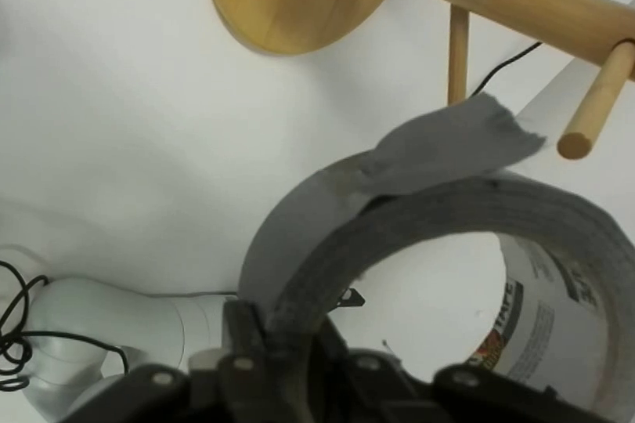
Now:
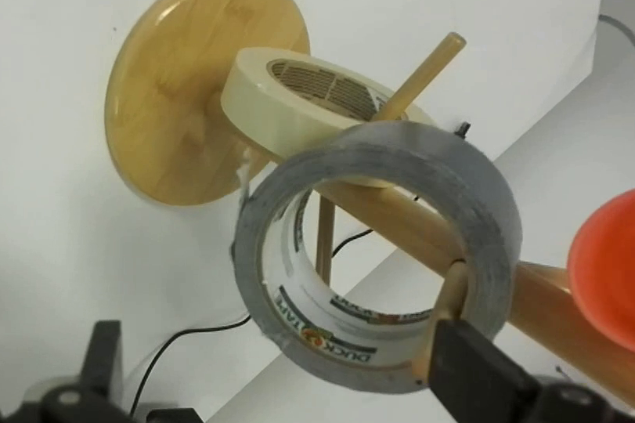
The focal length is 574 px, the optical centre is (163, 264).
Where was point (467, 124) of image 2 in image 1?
out of view
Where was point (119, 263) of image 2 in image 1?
[239, 125]
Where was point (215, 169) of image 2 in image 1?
[330, 5]
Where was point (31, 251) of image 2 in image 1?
[152, 123]
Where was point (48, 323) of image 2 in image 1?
[178, 194]
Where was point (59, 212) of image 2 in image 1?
[174, 79]
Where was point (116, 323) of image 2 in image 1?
moved
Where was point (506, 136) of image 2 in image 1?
out of view
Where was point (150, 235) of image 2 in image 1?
[268, 91]
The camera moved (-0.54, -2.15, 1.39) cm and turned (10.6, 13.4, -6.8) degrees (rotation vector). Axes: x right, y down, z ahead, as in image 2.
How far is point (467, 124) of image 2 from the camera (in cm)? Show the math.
Same point in image 1: out of view, so can't triangulate
Depth ≈ 59.8 cm
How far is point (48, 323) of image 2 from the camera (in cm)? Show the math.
Same point in image 1: (178, 194)
Lens distortion: small
Without the rotation = (178, 194) rotated by (-10.6, -13.4, 6.8) degrees = (44, 295)
Parallax in y = 295 − 323 = -28 px
Pixels from centre = 295 − 264 = 31 px
Depth = (focal length × move down − pixels from centre × move ahead) ÷ parallax = (574 × (-2.15) − 31 × 1.39) ÷ (-28) = (-1234.1 − 43.09) ÷ (-28) = -1277.19 ÷ (-28) = 45.6 cm
